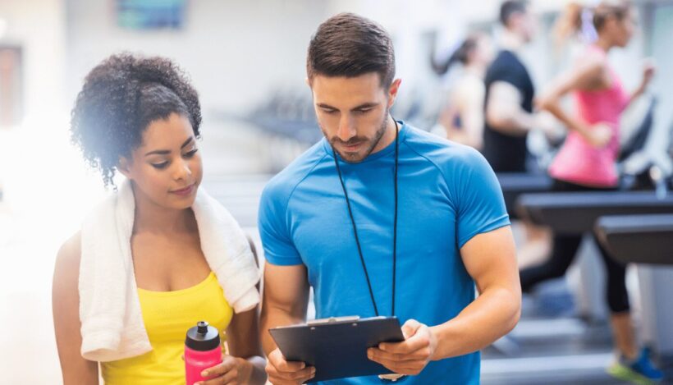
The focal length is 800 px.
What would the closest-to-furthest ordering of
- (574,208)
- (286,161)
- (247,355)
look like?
(247,355) → (574,208) → (286,161)

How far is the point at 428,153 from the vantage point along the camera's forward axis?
1481 millimetres

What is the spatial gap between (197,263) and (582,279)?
128 inches

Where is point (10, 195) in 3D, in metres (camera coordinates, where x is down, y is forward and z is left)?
(0.03, 7.56, 3.07)

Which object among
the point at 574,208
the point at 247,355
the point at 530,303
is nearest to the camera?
the point at 247,355

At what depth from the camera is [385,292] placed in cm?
146

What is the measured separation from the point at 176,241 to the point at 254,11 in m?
12.8

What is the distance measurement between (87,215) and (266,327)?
0.40 m

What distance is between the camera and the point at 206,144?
14062 millimetres

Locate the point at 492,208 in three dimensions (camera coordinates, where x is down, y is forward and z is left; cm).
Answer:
(3, 143, -28)

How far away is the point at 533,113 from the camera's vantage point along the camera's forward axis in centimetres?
402

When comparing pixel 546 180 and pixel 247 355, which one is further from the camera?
pixel 546 180

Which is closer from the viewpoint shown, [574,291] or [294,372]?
[294,372]

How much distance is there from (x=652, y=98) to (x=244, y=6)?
10.9 meters

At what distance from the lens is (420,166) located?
1.47 m

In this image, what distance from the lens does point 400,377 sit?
1477 mm

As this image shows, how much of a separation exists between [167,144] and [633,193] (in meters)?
2.53

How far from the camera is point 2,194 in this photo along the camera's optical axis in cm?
611

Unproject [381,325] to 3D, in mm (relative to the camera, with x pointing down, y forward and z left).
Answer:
(199, 1202, -67)

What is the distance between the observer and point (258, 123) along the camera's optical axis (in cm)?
1141

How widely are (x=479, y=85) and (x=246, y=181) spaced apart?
21.1 feet

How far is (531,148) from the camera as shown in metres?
6.10

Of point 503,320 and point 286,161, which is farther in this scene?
point 286,161
